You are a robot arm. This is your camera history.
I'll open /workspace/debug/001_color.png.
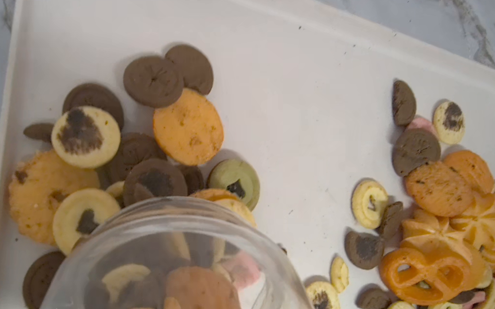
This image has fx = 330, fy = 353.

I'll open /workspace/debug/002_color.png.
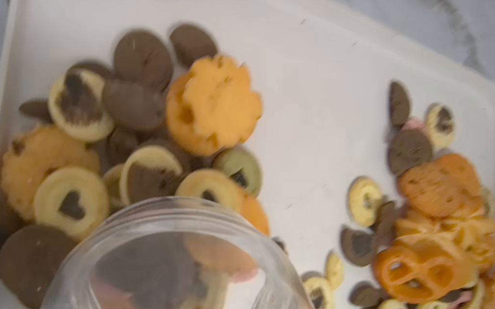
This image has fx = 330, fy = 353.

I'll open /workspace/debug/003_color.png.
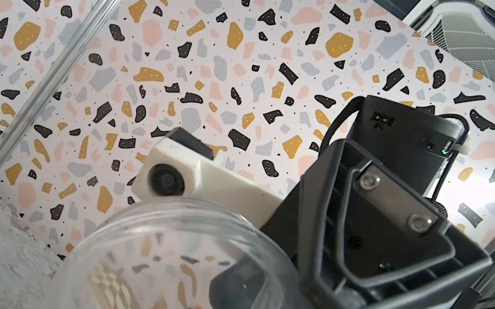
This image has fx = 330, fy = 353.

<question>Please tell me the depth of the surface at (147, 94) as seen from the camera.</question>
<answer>31.4 inches from the camera.</answer>
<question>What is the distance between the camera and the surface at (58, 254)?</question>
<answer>I'd say 28.4 inches.</answer>
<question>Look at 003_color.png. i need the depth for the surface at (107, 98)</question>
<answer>Close to 30.9 inches.</answer>
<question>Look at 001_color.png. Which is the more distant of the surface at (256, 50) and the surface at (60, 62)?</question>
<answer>Probably the surface at (256, 50).</answer>
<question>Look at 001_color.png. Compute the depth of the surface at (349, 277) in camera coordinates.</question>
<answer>Close to 8.7 inches.</answer>
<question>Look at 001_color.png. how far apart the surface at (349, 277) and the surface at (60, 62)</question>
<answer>I get 8.2 inches.</answer>
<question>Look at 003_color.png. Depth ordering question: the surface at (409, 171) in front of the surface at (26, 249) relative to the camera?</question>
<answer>Yes.</answer>
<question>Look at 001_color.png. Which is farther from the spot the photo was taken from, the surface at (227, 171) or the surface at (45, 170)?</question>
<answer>My answer is the surface at (227, 171).</answer>
